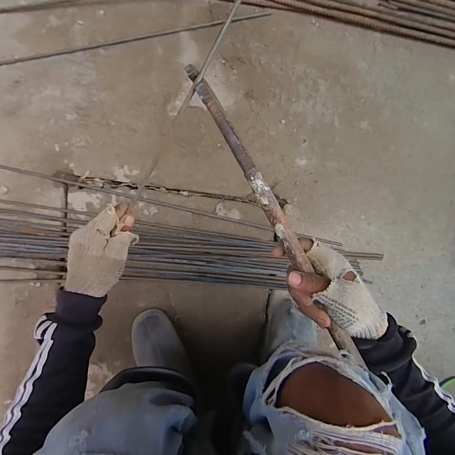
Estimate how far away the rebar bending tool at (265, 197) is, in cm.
33.2
